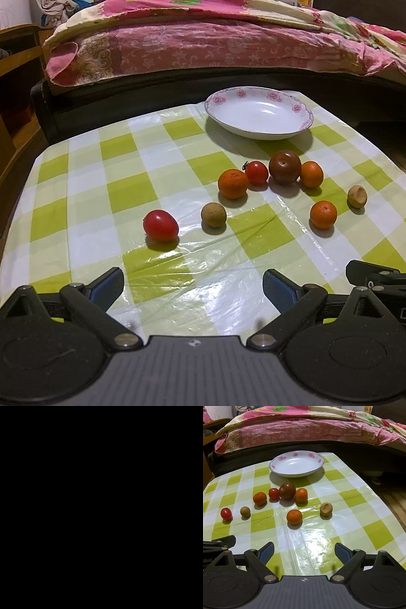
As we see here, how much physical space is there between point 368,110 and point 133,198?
794 millimetres

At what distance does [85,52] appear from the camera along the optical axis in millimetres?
326

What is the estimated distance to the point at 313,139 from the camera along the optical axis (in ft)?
1.158

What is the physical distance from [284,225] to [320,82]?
473mm

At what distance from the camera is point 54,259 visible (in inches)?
8.12

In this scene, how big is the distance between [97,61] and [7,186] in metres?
0.604

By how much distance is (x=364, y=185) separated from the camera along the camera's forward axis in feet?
0.906

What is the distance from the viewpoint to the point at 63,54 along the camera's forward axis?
0.323 m

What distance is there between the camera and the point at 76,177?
29.8 centimetres

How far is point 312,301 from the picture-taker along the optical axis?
7.9cm

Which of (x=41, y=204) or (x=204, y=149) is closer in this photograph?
(x=41, y=204)

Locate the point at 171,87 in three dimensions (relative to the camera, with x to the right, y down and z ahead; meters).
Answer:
(-0.059, -0.224, 0.409)

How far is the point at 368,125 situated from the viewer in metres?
0.878

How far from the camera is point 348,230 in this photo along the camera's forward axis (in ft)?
0.749

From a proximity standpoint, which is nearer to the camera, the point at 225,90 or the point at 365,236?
the point at 365,236

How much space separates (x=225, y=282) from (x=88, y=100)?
0.403 metres

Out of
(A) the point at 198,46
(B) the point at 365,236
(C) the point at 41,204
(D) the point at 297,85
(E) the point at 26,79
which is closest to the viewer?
(B) the point at 365,236

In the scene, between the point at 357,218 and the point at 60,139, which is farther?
the point at 60,139

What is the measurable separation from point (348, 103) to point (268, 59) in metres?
0.319

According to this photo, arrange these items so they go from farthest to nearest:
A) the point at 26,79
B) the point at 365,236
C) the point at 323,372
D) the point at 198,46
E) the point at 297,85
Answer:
1. the point at 26,79
2. the point at 297,85
3. the point at 198,46
4. the point at 365,236
5. the point at 323,372

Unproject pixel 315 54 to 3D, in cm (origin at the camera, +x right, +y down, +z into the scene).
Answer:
(27.8, -36.7, 43.6)

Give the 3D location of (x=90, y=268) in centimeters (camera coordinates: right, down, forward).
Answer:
(-11.0, 6.3, 20.3)

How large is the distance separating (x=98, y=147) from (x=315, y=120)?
0.397 m
